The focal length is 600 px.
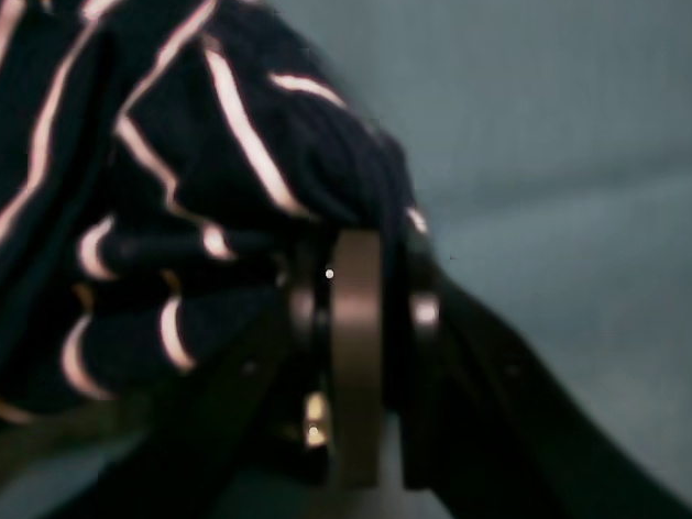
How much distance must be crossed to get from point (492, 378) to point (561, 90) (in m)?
0.096

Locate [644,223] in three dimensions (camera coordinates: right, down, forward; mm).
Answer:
(70, -8, 138)

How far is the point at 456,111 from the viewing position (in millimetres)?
154

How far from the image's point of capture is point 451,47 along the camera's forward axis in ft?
0.511

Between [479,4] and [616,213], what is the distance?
62 mm

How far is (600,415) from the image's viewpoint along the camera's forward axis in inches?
5.46

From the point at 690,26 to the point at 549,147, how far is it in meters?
0.040

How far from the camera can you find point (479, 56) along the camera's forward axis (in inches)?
6.04

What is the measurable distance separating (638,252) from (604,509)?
9.8cm

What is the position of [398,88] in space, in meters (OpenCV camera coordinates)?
(0.014, -0.044, 0.160)

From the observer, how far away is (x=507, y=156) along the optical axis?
0.149 meters

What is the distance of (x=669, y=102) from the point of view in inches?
5.42

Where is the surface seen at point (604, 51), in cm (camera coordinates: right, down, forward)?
(6.2, -4.9, 14.3)

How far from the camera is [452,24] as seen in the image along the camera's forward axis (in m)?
0.156

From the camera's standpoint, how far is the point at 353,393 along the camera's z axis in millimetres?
94

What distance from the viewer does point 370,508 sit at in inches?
6.19
